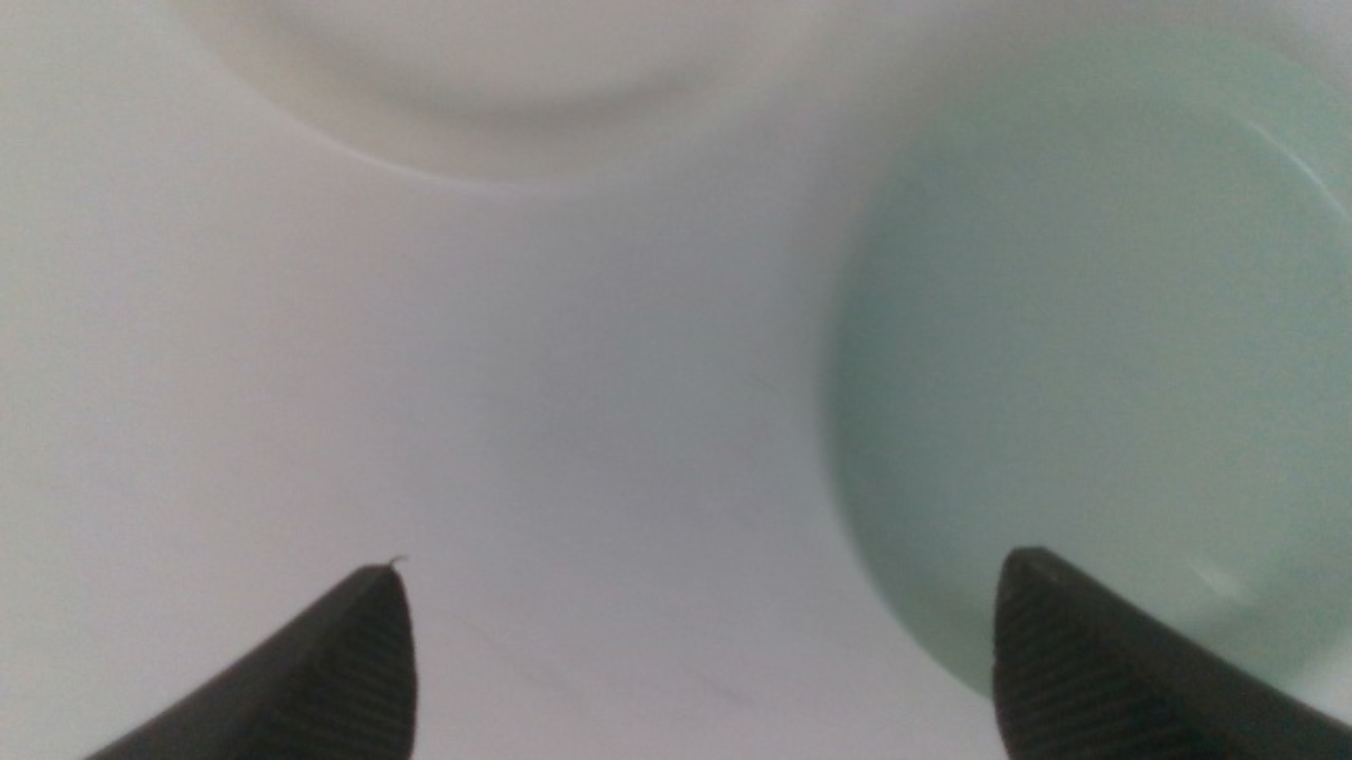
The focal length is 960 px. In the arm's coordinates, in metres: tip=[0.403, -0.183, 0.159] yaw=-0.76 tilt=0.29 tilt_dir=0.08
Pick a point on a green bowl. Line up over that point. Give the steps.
Green bowl: at (1099, 362)
Going straight down, the gripper lands at: (593, 428)
Offset right in the picture ≈ 0.139 m
Offset up in the picture ≈ 0.011 m
Picture right, in the arm's axes = (cos(yaw), sin(yaw)) = (cos(-0.76), sin(-0.76)) = (0.725, -0.689)
Picture up, in the arm's axes = (-sin(yaw), cos(yaw)) = (0.689, 0.725)
Move = offset right * picture right + offset up * picture up = 0.139 * (0.725, -0.689) + 0.011 * (0.689, 0.725) = (0.108, -0.088) m
Goal = tip + move = (0.403, -0.183) + (0.108, -0.088) = (0.511, -0.271) m
Length of the move = sqrt(0.108^2 + (-0.088)^2) = 0.139 m
Lined up already (within 0.02 m)? 0.139 >= 0.02, so no
